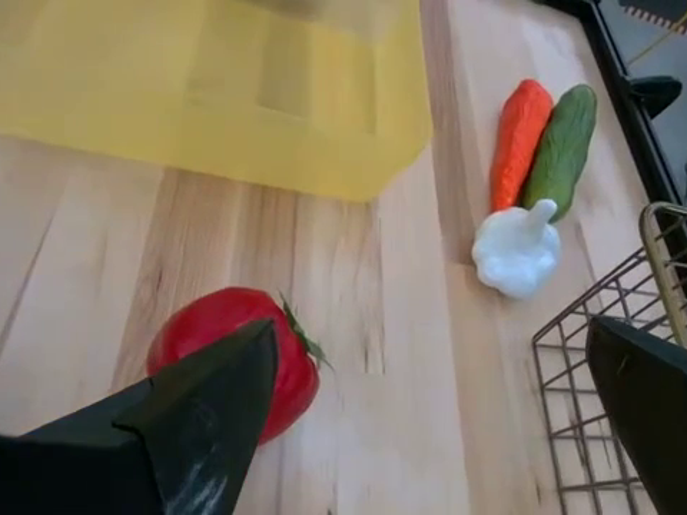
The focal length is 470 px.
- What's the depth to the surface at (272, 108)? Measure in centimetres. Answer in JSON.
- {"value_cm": 32}
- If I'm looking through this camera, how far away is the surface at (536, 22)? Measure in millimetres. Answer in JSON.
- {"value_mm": 513}
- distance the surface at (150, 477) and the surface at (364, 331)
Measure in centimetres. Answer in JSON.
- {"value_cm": 20}
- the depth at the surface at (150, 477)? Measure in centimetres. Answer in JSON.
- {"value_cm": 6}
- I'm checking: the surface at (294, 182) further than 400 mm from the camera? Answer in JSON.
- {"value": false}
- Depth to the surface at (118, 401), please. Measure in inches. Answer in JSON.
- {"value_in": 3}
